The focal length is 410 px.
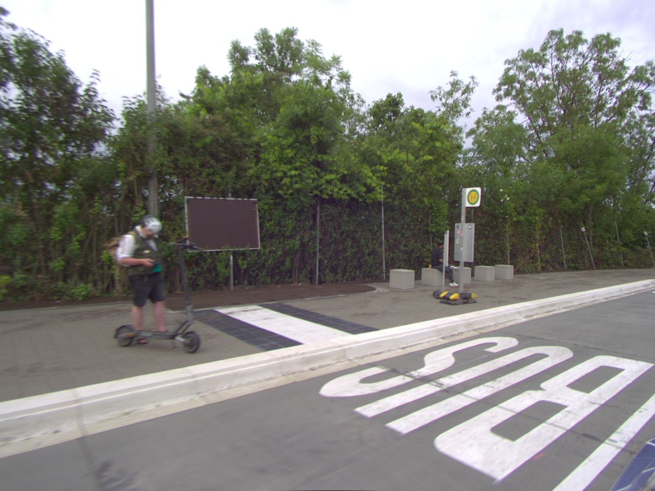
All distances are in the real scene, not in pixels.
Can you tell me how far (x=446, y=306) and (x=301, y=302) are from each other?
2.96m

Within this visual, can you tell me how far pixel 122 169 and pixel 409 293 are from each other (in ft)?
24.6

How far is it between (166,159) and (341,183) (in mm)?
4784

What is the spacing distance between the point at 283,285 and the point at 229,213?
90.8 inches

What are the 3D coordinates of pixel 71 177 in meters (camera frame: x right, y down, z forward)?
(-6.37, -1.62, 10.19)

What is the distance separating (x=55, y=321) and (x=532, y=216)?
18520 millimetres

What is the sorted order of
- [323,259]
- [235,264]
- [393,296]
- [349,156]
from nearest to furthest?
[393,296] < [235,264] < [323,259] < [349,156]

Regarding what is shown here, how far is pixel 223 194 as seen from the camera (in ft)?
34.8

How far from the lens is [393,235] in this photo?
535 inches

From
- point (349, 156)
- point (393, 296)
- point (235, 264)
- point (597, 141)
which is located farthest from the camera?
point (597, 141)

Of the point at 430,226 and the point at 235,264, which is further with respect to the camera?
the point at 430,226

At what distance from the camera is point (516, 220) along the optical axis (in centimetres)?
1806

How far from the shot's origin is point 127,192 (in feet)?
33.3

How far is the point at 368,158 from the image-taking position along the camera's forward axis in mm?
14565

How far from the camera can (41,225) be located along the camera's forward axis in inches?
321

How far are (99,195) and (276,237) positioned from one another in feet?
13.8

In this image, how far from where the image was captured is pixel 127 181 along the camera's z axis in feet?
29.2

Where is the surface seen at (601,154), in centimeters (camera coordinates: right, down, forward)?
(1406, -449, 2060)

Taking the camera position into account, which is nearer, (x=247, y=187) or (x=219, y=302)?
(x=219, y=302)

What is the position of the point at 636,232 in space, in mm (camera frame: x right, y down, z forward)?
(17219, -721, 22388)

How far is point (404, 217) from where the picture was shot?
14222 mm

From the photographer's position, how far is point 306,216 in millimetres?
11475

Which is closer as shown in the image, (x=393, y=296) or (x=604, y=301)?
(x=393, y=296)
